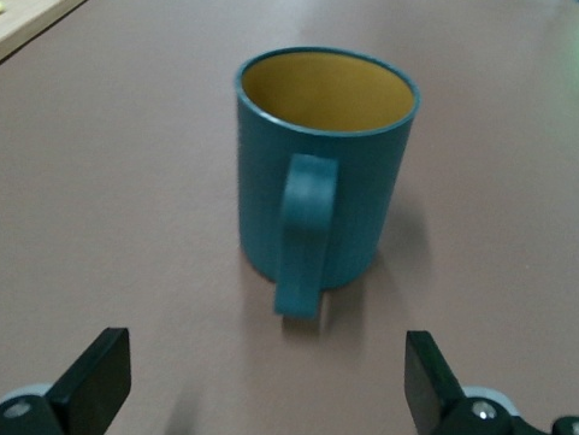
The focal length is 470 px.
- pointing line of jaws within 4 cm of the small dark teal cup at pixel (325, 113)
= No
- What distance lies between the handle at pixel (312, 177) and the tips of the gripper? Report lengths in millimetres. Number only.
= 59
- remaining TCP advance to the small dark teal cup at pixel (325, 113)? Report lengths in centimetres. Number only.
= 8.9
